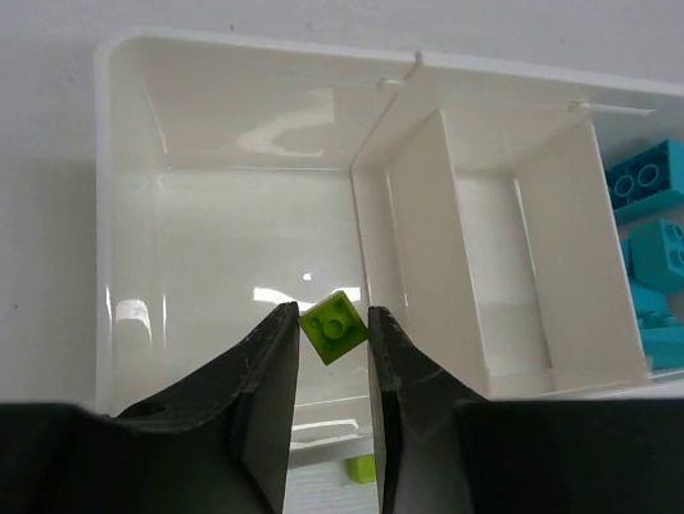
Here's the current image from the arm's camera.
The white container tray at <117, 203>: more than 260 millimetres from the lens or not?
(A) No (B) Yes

A

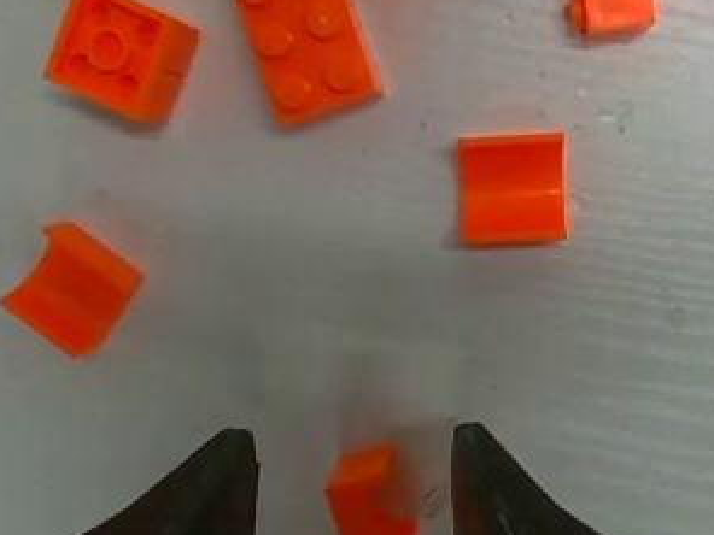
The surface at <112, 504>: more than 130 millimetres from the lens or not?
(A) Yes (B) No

A

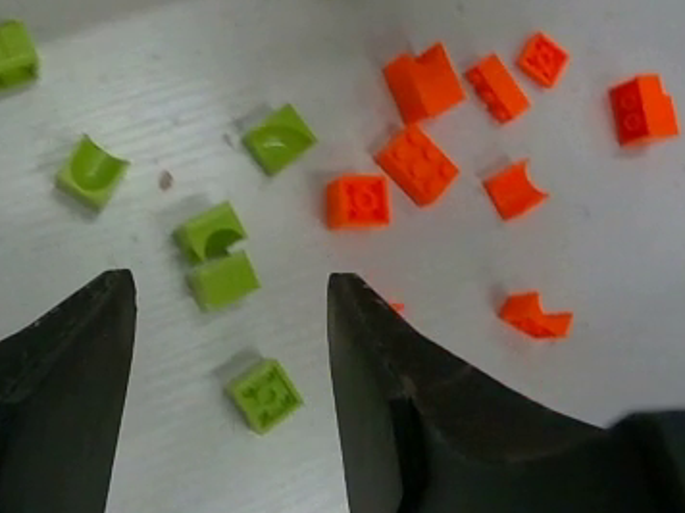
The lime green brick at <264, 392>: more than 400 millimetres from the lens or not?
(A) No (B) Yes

A

